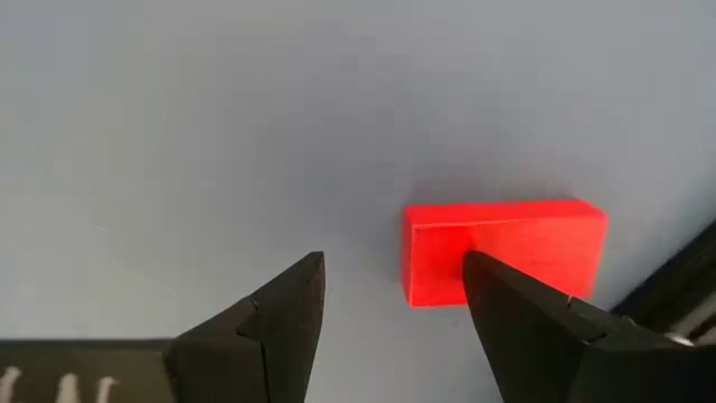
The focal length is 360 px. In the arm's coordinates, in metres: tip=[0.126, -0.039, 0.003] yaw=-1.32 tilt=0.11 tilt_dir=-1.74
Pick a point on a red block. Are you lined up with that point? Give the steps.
Red block: pixel (505, 251)
Going straight down, the gripper lands at: (394, 263)
Offset right in the image ≈ 0.030 m
Offset up in the image ≈ 0.007 m
Image right, in the arm's axes = (cos(yaw), sin(yaw)) = (cos(-1.32), sin(-1.32)) = (0.248, -0.969)
Image up, in the arm's axes = (-sin(yaw), cos(yaw)) = (0.969, 0.248)
Move = offset right · image right + offset up · image up = 0.030 · (0.248, -0.969) + 0.007 · (0.969, 0.248) = (0.014, -0.027) m
Goal = tip + move = (0.126, -0.039) + (0.014, -0.027) = (0.140, -0.066) m
Distance to move = √(0.014² + (-0.027)²) = 0.030 m
Lined up (within 0.02 m)? 0.030 ≥ 0.02, so no
